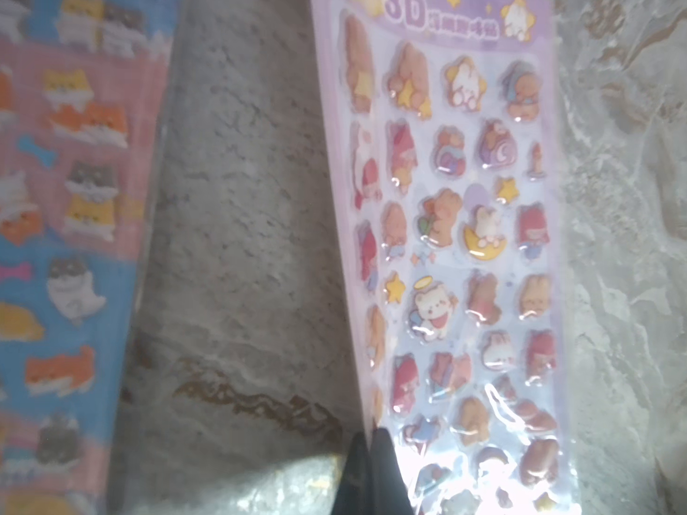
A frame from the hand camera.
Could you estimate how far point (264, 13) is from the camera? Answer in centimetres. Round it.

It's about 8 cm away.

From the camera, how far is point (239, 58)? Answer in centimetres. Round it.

8 cm, roughly.

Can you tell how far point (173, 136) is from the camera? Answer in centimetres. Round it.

8 cm from the camera.

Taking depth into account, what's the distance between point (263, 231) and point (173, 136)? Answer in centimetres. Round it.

About 3 cm apart.

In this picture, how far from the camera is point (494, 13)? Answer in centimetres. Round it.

Close to 10 cm.

